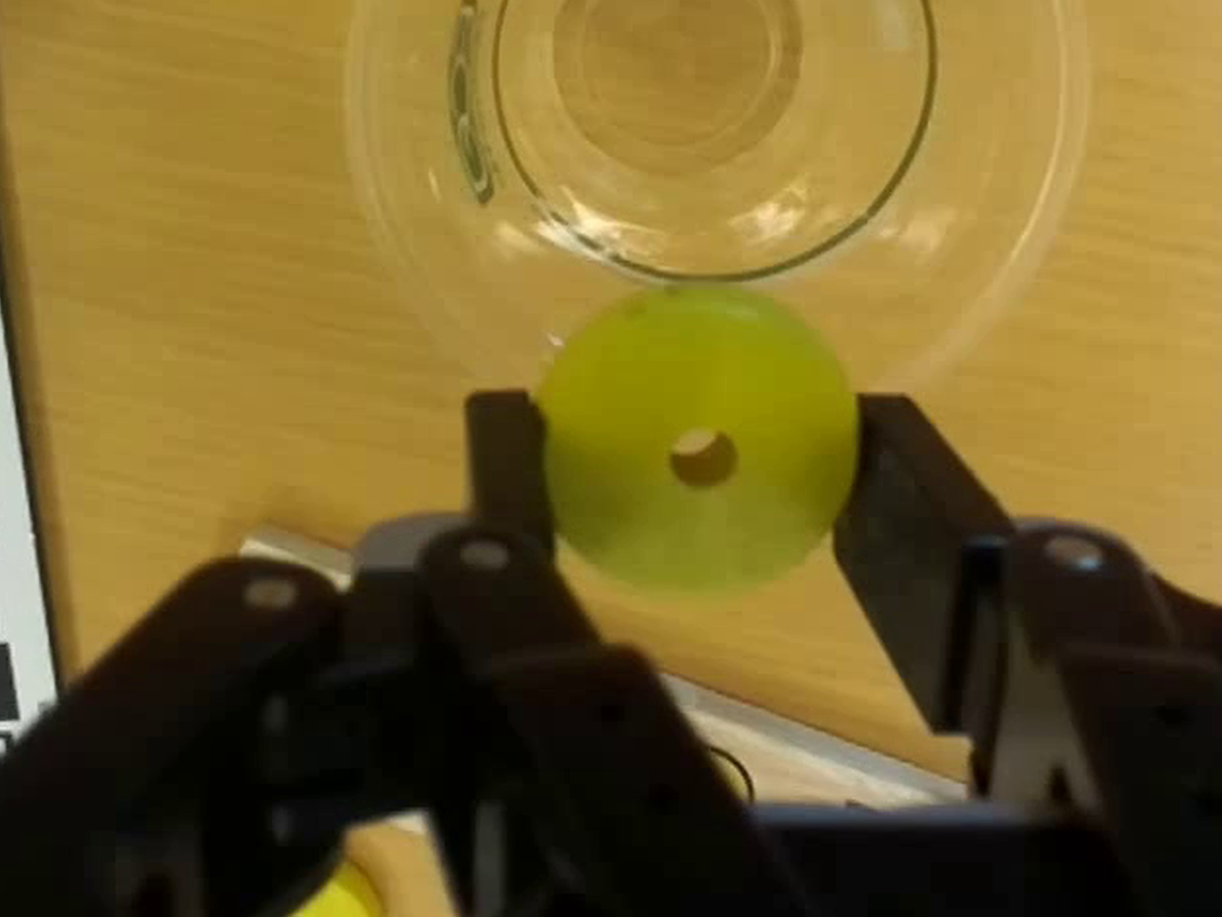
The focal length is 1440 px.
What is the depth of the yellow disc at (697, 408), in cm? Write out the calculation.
Physical span ≈ 3.5 cm
Opposite edges: (678, 289), (726, 591)
Span in the image = √((726 - 678)² + (591 - 289)²) = 306 px
Distance = focal length × physical span / span in the image = 1440 × 3.5 / 306 = 16.5 cm
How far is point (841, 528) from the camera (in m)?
0.168
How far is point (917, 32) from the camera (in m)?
0.282
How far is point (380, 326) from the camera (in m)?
0.311
